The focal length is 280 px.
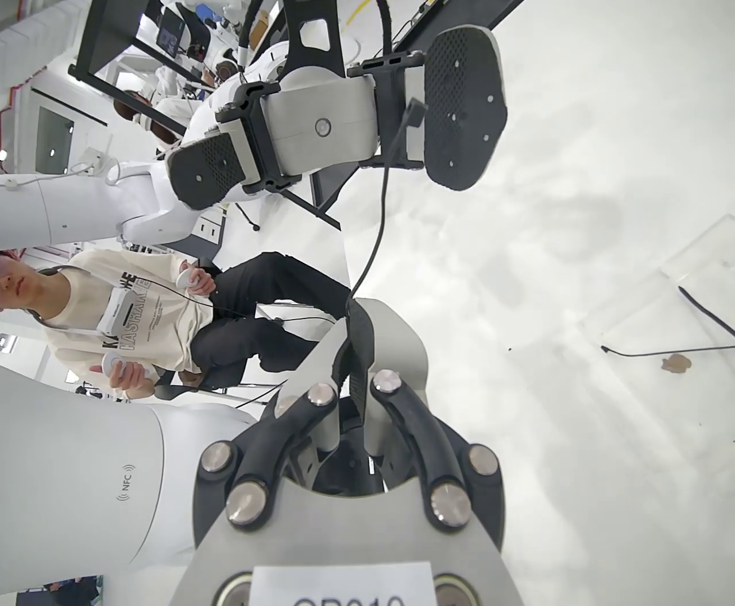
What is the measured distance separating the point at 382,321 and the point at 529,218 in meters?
0.205

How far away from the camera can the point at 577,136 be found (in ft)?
0.725

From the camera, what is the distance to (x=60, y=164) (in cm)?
291.3

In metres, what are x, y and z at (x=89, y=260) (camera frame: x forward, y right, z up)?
(0.762, -0.782, 0.095)

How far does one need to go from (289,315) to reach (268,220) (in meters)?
0.967

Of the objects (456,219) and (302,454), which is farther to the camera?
(456,219)

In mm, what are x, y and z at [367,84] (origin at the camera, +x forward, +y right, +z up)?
(135, 5, 106)

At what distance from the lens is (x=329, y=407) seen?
0.078 m

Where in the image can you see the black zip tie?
(381, 227)

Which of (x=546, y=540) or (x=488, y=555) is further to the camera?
(x=546, y=540)

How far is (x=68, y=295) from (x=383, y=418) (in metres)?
1.013

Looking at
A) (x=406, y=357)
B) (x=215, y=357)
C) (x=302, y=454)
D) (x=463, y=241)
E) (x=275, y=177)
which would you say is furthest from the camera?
(x=215, y=357)

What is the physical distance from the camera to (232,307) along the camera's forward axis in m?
0.868

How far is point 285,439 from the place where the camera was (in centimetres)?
6.9

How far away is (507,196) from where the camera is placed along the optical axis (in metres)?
0.254

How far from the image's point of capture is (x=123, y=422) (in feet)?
1.064

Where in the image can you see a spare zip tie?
(649, 354)

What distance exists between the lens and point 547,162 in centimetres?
23.5

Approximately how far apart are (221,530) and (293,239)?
1517 mm
